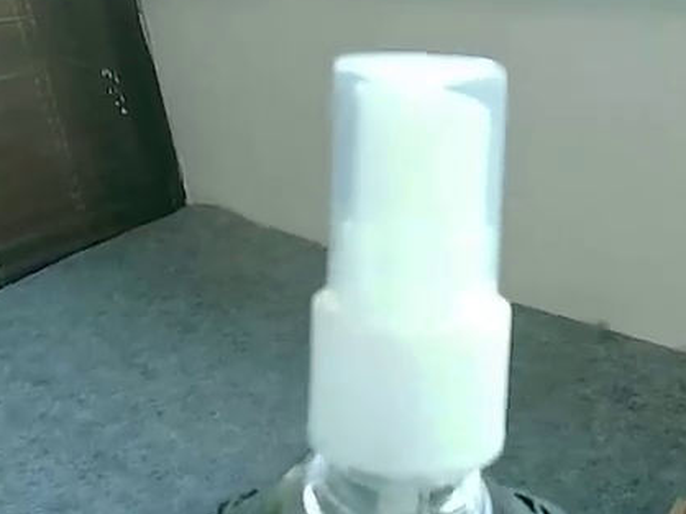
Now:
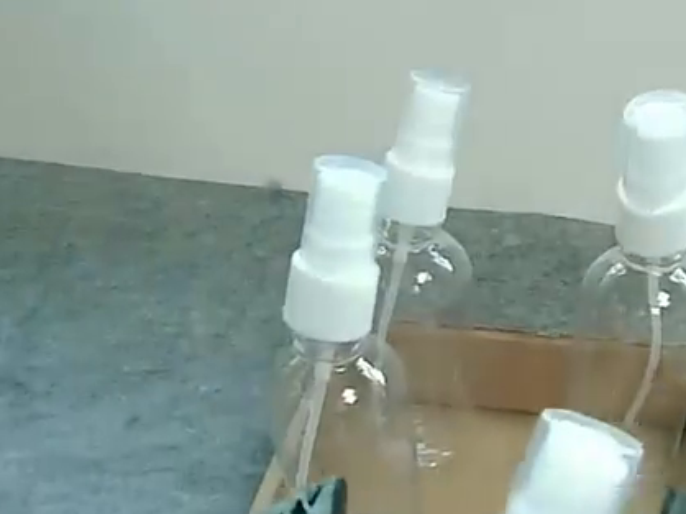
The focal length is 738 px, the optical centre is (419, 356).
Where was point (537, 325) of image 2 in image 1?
out of view
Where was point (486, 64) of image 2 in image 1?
out of view
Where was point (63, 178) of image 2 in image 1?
hidden
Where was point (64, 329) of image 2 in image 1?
hidden
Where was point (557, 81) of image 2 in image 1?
out of view
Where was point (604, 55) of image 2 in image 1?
out of view
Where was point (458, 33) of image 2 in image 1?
out of view
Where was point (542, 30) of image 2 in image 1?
out of view
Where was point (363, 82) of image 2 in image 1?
out of view
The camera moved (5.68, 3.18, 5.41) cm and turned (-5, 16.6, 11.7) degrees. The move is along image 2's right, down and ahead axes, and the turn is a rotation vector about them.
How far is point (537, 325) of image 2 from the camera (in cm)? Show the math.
Match in image 1: out of view, so can't triangulate
Depth by eye ≈ 35.5 cm
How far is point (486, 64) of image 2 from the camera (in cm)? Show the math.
Match in image 1: out of view, so can't triangulate
Depth by eye ≈ 39.0 cm
